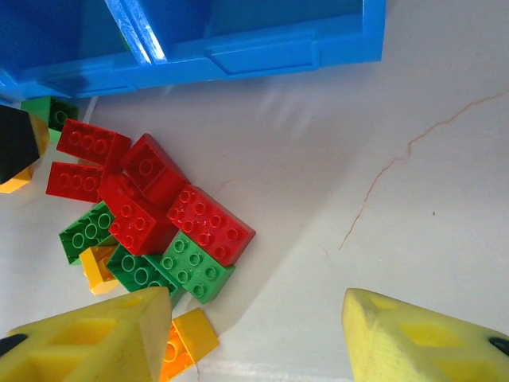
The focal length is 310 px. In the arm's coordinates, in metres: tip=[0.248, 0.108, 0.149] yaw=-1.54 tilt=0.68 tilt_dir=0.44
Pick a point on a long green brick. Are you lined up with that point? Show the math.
Long green brick: at (137, 272)
Going straight down, the gripper lands at: (315, 265)
Error right in the image ≈ -0.136 m
Error up in the image ≈ -0.008 m
Image right, in the arm's axes = (cos(yaw), sin(yaw)) = (cos(-1.54), sin(-1.54)) = (0.031, -1.000)
Image up, in the arm's axes = (-sin(yaw), cos(yaw)) = (1.000, 0.031)
Move = error right · image right + error up · image up = -0.136 · (0.031, -1.000) + (-0.008) · (1.000, 0.031) = (-0.012, 0.136) m
Target = tip + move = (0.248, 0.108) + (-0.012, 0.136) = (0.236, 0.244) m
Length of the move = √((-0.012)² + 0.136²) = 0.137 m
Lined up (within 0.02 m)? 0.137 ≥ 0.02, so no
